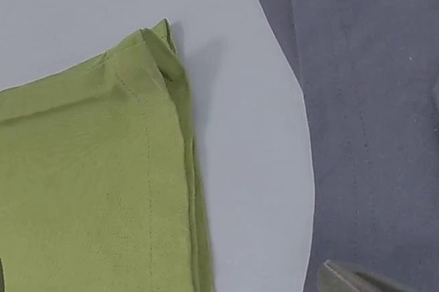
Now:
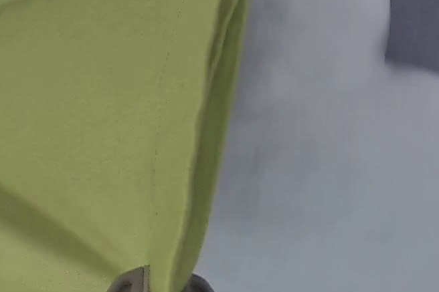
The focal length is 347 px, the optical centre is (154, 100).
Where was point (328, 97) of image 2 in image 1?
out of view
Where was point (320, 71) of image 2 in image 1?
out of view
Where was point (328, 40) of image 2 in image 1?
out of view
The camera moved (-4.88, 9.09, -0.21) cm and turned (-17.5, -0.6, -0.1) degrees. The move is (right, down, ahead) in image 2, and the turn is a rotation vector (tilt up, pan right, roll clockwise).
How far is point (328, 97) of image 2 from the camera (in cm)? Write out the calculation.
Match in image 1: out of view, so can't triangulate
Depth: about 14.8 cm
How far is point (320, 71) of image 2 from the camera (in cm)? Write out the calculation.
Match in image 1: out of view, so can't triangulate
Depth: about 15.2 cm
